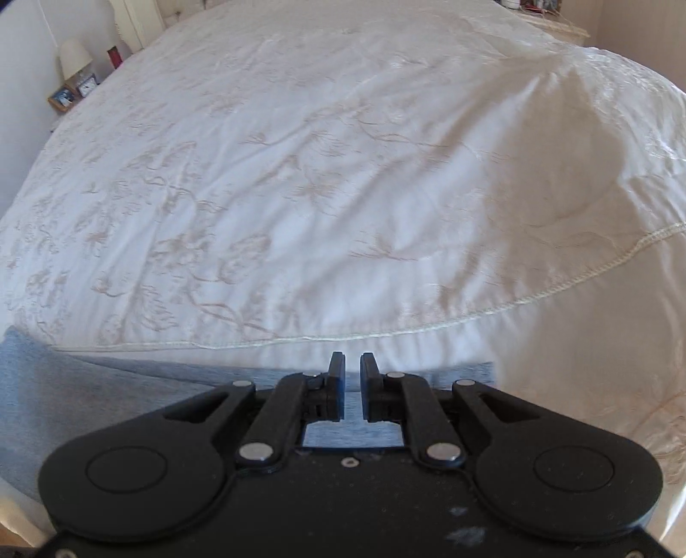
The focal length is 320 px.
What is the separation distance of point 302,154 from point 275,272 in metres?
0.174

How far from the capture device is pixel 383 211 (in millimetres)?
318

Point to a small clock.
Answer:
[87,87]

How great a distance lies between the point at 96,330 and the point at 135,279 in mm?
80

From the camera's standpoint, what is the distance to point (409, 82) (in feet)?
1.424

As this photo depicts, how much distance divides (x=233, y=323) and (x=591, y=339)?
306 mm

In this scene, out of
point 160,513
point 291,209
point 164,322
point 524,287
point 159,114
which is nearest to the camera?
point 160,513

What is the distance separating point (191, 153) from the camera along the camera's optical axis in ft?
1.349

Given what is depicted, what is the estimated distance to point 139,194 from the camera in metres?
0.383

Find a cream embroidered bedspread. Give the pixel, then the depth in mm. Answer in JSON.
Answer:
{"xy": [300, 180], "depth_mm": 354}

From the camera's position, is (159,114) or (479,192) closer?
(479,192)

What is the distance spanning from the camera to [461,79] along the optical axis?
416mm

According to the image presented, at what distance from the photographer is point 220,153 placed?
39.9 centimetres

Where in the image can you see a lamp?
(74,54)

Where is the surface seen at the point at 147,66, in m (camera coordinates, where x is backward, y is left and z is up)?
(-0.800, 0.777, 0.843)

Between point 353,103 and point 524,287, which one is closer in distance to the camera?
point 524,287

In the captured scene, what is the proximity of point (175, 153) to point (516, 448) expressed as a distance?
54.3 centimetres

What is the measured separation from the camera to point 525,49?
43.3 cm

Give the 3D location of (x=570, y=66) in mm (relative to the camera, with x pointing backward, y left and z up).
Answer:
(-277, -298, 303)

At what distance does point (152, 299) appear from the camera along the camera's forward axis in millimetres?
296
